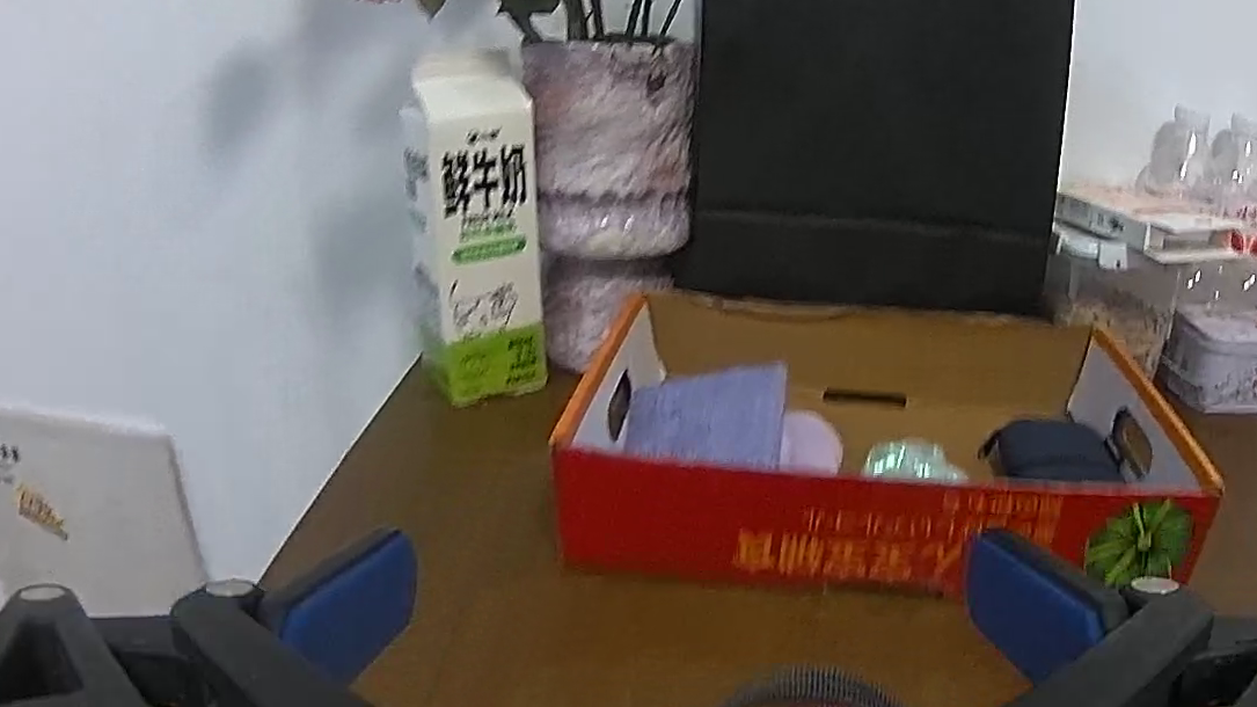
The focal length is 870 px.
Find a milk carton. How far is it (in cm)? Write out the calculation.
Pixel: (479, 247)
Edges: (464, 50), (484, 398)
Size in pixels = sqrt((484 - 464)**2 + (398 - 50)**2) = 349 px
Actual size ~ 23.3 cm
Depth = focal length * actual size / size in pixels = 870 * 23.3 / 349 = 58.1 cm
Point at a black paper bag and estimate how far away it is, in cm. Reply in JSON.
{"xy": [884, 119], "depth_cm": 55.2}
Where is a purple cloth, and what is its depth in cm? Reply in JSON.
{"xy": [710, 415], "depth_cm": 47.0}
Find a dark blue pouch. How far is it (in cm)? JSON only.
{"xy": [1052, 452], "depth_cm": 46.9}
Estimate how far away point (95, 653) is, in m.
0.069
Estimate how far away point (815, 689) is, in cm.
29.8
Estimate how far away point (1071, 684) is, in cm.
7.3
